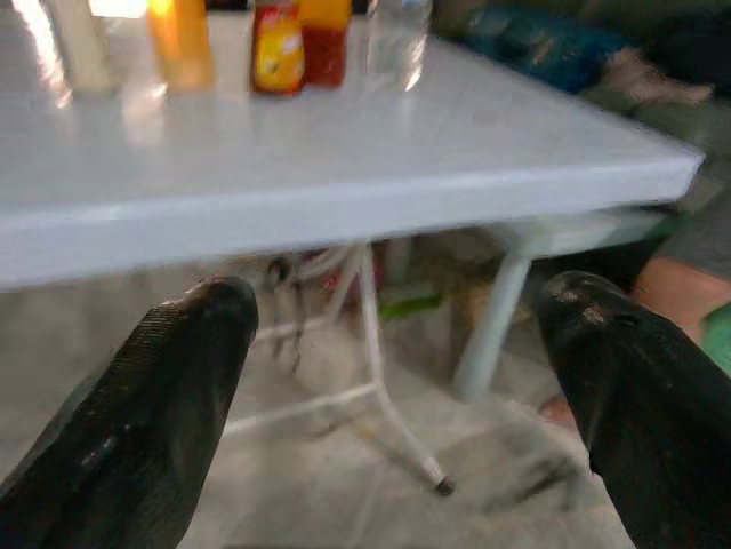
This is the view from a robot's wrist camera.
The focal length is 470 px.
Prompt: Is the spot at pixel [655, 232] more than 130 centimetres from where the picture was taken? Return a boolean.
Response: False

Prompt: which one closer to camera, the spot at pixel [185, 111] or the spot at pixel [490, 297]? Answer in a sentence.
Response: Between the spot at pixel [185, 111] and the spot at pixel [490, 297], the one more in the foreground is the spot at pixel [185, 111].

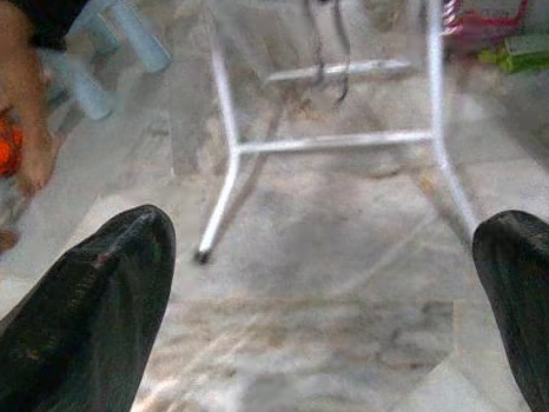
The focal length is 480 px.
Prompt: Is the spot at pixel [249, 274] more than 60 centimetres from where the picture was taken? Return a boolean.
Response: True

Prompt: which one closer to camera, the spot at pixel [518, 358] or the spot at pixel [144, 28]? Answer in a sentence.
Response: Between the spot at pixel [518, 358] and the spot at pixel [144, 28], the one more in the foreground is the spot at pixel [518, 358].

